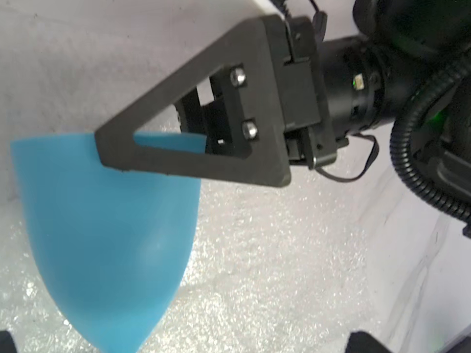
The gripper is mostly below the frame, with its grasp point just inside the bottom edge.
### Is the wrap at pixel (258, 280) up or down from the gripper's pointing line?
Move down.

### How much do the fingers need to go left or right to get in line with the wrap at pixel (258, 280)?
Close to 6.9 centimeters right.

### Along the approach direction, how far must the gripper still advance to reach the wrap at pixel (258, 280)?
17.5 centimeters from the fingertips.

